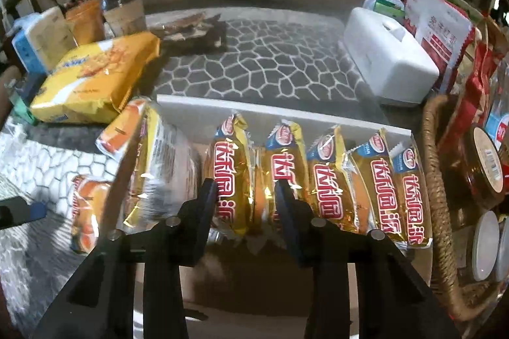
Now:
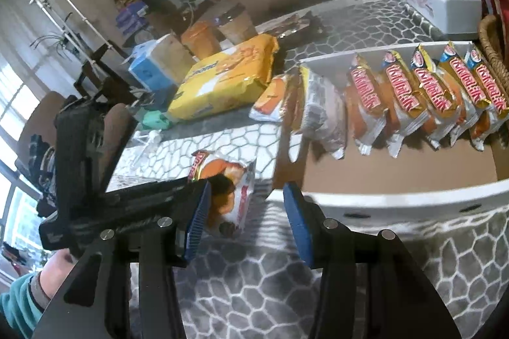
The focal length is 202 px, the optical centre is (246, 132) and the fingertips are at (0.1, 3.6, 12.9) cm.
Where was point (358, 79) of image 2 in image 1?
[220, 162]
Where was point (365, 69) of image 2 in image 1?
[236, 146]
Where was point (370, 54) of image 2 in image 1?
[256, 116]
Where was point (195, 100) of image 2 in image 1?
[51, 106]
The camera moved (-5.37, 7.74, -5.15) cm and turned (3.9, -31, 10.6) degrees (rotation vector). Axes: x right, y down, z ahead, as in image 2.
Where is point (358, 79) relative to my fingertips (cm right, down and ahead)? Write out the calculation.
In image 1: (220, 162)
Lens distortion: too large to triangulate
Depth ≈ 17.3 cm
Right of the camera ≈ 11.1 cm
Down from the camera ≈ -5.3 cm
Offset = (right, down, depth) − fingertips = (11.1, -5.3, 17.3) − (0.1, 3.6, 12.9) = (11.0, -8.9, 4.4) cm
Between the fingers? no
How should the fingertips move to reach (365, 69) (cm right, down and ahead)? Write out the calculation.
In image 1: (236, 146)
Lens distortion: too large to triangulate
Depth ≈ 17.6 cm
Right of the camera ≈ 12.4 cm
Down from the camera ≈ -6.6 cm
Offset = (right, down, depth) − fingertips = (12.4, -6.6, 17.6) − (0.1, 3.6, 12.9) = (12.3, -10.2, 4.7) cm
Between the fingers? no
